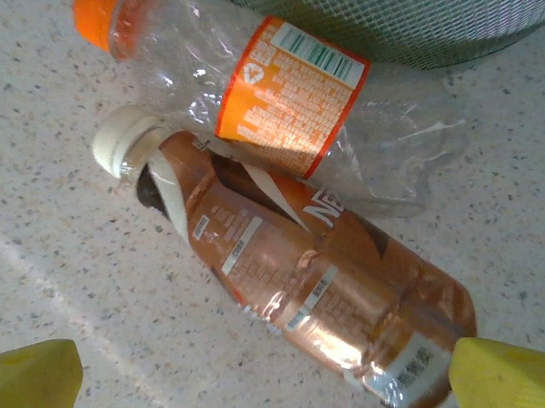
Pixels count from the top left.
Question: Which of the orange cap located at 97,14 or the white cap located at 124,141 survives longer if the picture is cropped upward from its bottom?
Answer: the orange cap

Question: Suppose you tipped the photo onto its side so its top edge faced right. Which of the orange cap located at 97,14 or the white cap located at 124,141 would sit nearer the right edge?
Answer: the orange cap

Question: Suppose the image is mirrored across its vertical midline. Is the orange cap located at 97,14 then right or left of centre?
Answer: right

